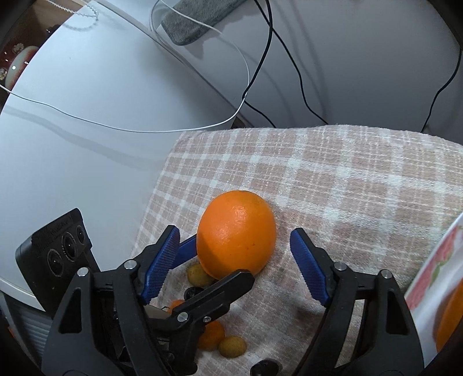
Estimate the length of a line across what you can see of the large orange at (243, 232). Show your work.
Real span ≈ 6.2 cm
Edge pixels: (196, 239), (276, 228)
Apparent span = √((276 − 196)² + (239 − 228)²) = 81 px
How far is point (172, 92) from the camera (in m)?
0.330
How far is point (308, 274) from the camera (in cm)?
8.2
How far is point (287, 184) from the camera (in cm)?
16.0
